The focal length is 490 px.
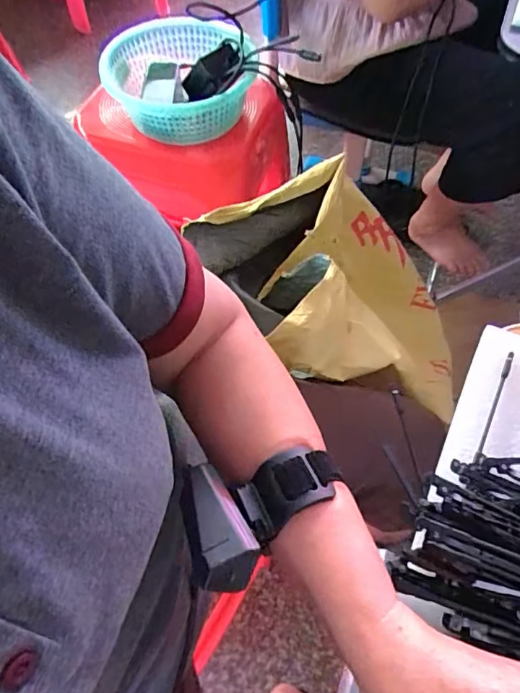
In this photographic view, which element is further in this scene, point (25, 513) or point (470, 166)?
point (470, 166)

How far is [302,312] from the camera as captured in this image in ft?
1.798

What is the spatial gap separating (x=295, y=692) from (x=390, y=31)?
1.050m

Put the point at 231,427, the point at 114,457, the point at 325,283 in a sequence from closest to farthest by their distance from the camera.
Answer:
the point at 114,457 < the point at 231,427 < the point at 325,283

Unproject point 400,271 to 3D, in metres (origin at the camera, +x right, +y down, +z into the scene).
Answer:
(0.219, -0.117, 0.766)

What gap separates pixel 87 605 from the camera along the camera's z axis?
0.202 m

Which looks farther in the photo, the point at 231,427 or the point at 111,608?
the point at 231,427

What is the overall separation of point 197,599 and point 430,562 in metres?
0.205

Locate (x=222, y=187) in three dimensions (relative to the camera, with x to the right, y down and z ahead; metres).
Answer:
(-0.060, -0.254, 0.782)

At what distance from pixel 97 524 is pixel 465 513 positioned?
0.644 feet

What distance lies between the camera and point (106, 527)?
21.0cm

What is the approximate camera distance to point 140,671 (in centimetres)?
30.7

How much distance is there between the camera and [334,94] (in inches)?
36.17

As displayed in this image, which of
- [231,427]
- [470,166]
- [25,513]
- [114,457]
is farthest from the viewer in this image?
[470,166]

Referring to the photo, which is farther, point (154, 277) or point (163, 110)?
point (163, 110)

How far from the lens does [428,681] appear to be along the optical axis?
0.216 meters

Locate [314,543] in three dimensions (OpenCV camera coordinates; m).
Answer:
(0.029, 0.103, 0.258)

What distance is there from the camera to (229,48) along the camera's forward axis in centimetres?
79.8

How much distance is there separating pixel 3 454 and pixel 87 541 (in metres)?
0.053

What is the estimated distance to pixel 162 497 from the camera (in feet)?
0.817

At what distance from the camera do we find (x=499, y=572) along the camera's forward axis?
0.850 feet

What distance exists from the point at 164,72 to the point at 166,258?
694 millimetres

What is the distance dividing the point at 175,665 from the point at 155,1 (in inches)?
94.09
